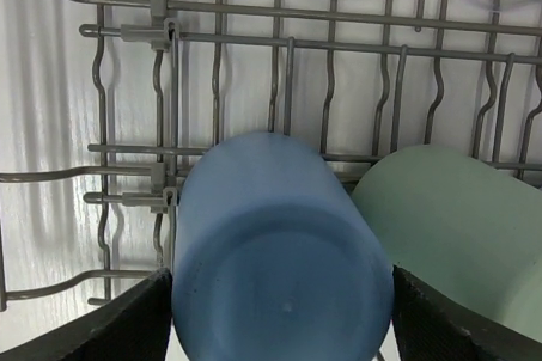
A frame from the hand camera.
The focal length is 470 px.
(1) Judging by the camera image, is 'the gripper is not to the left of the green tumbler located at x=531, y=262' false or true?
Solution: false
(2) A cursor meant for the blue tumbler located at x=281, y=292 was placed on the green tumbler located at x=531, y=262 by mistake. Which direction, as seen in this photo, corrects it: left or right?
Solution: left
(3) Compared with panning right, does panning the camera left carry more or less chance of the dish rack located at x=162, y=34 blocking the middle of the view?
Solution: more
